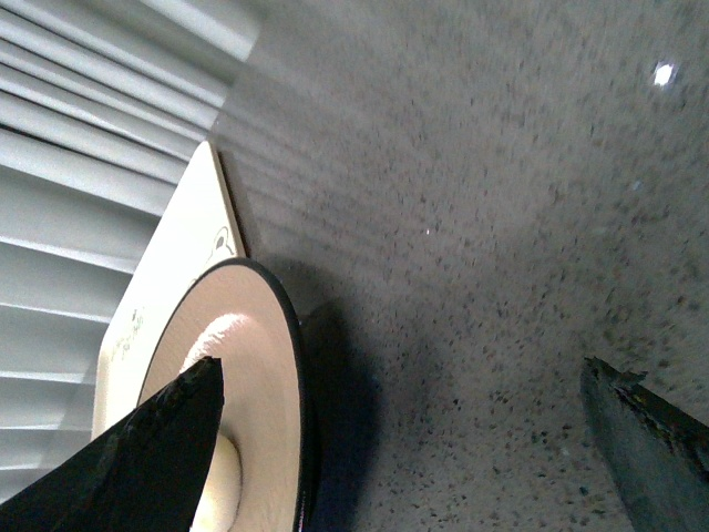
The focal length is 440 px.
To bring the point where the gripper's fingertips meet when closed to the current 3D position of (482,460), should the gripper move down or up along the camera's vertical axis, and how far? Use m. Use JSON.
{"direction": "down", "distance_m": 0.046}

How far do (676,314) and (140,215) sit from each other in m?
0.67

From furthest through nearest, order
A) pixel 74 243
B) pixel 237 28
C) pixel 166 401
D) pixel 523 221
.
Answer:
pixel 74 243
pixel 237 28
pixel 523 221
pixel 166 401

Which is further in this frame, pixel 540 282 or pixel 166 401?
pixel 540 282

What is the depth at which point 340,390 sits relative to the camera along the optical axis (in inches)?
9.13

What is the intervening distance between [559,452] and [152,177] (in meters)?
0.59

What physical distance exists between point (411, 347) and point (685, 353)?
0.340ft

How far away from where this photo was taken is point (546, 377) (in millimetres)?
150

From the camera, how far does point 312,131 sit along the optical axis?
331 mm

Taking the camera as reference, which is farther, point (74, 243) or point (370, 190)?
point (74, 243)

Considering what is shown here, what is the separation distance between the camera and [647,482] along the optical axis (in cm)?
7.9

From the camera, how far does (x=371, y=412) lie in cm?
21.0

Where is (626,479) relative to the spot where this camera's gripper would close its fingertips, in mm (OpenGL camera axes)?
(45, -18, 16)

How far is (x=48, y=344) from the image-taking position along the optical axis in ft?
2.39

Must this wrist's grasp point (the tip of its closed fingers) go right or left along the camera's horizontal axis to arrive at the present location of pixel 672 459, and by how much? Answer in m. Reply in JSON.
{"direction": "right", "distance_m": 0.046}

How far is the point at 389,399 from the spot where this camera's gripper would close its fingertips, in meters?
0.11

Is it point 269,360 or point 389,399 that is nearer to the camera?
point 389,399

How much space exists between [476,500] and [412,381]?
53 mm

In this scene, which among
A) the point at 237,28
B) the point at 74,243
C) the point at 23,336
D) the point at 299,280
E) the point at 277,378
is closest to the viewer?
the point at 277,378

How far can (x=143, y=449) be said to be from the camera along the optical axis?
0.07m

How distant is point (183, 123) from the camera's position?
1.827 ft

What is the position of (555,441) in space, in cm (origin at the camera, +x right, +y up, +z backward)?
(6.5, -5.5, -14.2)

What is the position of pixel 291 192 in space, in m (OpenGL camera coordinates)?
(-0.047, 0.059, -0.333)

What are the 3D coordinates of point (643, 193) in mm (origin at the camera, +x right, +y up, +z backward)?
(93, 25, -141)

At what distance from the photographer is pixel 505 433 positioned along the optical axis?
0.16 m

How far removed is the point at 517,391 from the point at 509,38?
158 millimetres

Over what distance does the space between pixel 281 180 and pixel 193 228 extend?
0.589 feet
